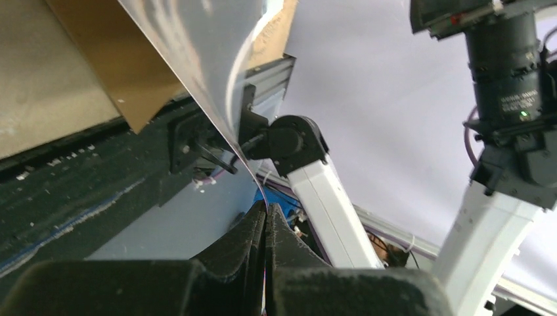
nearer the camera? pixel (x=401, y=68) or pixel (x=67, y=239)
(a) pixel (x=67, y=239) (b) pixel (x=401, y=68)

a

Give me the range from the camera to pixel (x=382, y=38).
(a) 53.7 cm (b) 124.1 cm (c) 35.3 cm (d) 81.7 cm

a

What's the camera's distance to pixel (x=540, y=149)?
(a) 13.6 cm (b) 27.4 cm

b

